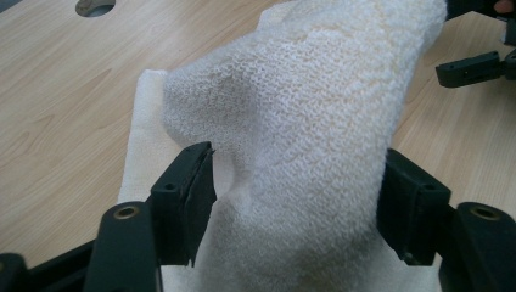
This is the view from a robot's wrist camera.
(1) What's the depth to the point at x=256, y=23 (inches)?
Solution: roughly 12.2 in
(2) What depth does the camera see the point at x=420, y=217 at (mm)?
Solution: roughly 71 mm
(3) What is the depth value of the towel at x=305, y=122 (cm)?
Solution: roughly 7.8 cm
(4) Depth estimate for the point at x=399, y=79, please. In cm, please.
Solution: roughly 7.8 cm
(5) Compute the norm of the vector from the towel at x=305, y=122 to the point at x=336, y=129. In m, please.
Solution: roughly 0.009 m
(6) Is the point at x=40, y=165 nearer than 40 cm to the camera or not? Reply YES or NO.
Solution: YES
